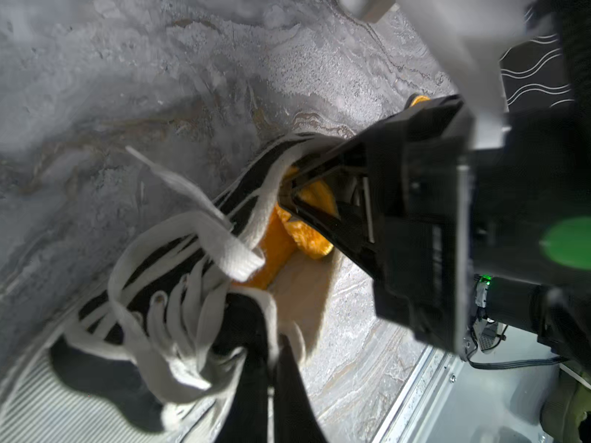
Looking from the camera, how much further away is pixel (380,79) than pixel (182,131)? Tell me briefly. -> 113 mm more distance.
camera to pixel (342,92) distance pls
Tell me briefly. -> 244 mm.
i need the depth for pixel (359,33)
Tell me briefly. -> About 255 mm from the camera.
Which is closest to the camera between pixel (365,321) and pixel (217,140)? Answer in a sentence. -> Pixel (217,140) is closest.
What distance is pixel (340,248) from the camera at? Answer in a sentence. -> I'd estimate 132 mm.
How much distance lies between pixel (359,33) and pixel (340,248), point to point? Tell me briefly. -> Just about 234 mm.
Roughly how far is pixel (365,321) from pixel (182,131) in the actual scene? Tell me briefly. -> 248 mm
